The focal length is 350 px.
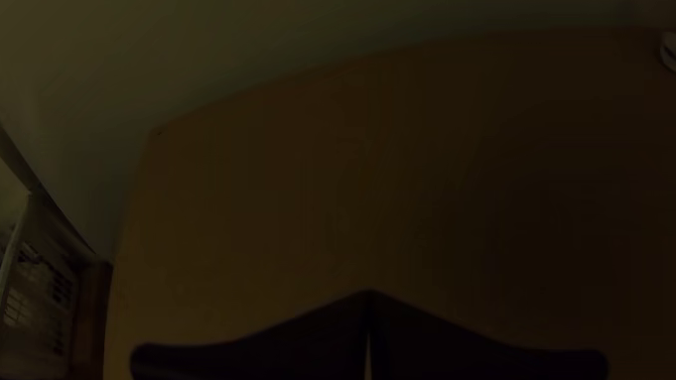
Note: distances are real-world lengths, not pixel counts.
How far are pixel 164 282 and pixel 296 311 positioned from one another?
157mm

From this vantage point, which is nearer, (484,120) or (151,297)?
(151,297)

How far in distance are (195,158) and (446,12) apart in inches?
17.95

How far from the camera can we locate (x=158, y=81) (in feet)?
1.586

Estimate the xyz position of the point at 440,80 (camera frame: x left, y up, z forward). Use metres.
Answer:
(-0.139, 0.154, 0.448)

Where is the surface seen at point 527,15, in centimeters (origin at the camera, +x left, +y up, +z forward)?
(-34.8, 34.0, 51.7)

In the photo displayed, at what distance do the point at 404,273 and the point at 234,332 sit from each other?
151 millimetres

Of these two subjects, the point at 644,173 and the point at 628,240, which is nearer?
the point at 628,240

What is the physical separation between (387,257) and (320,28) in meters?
0.378

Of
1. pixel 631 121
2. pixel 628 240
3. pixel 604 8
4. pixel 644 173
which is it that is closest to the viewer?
pixel 628 240

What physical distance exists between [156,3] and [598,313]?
622 millimetres

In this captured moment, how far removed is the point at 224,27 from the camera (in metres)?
0.451

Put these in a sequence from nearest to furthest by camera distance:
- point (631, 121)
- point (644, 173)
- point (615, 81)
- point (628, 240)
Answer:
point (628, 240), point (644, 173), point (631, 121), point (615, 81)

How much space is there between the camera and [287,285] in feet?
0.937

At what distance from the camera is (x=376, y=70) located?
50.1 centimetres

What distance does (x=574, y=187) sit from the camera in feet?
0.926

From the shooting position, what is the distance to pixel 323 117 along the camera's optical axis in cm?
44.2

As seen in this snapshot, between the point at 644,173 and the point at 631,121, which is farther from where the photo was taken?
the point at 631,121

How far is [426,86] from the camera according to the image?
1.448ft

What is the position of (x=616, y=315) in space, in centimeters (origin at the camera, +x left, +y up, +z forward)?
(-21.7, -9.7, 19.0)

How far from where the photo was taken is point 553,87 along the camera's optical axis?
1.317 feet

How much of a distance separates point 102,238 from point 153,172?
413 millimetres

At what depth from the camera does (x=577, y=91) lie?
38.8 centimetres
